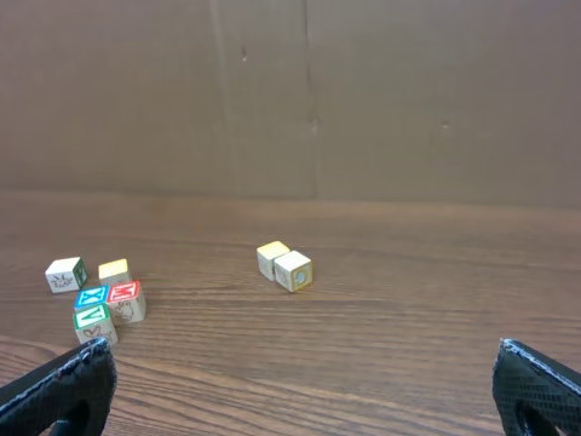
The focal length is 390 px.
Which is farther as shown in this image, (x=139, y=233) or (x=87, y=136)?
(x=87, y=136)

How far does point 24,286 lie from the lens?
1.613 feet

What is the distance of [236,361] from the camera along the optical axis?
34.6 cm

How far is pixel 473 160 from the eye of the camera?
0.56 meters

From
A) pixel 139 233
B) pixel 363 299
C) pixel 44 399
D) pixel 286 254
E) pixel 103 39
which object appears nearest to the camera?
pixel 44 399

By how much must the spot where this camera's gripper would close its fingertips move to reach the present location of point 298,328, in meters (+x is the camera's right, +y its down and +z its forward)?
(0.005, 0.071, 0.280)

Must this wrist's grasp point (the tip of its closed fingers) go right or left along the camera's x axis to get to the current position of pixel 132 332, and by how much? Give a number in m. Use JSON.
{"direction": "left", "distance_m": 0.159}

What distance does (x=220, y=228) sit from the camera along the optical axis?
23.21 inches

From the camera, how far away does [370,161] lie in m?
0.61

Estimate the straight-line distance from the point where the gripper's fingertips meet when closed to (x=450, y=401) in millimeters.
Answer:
248

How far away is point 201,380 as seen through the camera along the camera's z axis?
0.33 m

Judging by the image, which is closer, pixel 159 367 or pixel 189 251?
pixel 159 367

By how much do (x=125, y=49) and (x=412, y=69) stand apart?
0.46 metres

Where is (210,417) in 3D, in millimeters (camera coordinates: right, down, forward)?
(-61, 151, 298)

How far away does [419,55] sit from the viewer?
0.53 meters

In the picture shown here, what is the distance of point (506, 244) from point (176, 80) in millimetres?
551

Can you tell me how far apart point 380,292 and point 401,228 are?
15.1 cm

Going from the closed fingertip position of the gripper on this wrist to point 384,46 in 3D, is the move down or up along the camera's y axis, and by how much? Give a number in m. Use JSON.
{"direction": "up", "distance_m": 0.271}

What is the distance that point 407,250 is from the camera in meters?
0.48

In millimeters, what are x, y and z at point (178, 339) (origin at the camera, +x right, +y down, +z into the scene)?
(-106, 116, 378)

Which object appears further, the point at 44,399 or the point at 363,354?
the point at 363,354

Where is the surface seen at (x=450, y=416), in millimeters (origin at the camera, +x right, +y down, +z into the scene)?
(115, 142, 277)

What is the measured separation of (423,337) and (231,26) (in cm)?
50.2

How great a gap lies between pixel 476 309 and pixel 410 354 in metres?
0.09

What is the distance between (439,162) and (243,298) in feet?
1.17

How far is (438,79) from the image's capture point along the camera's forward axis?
0.53 m

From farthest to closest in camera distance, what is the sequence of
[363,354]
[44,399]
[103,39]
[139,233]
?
1. [103,39]
2. [139,233]
3. [363,354]
4. [44,399]
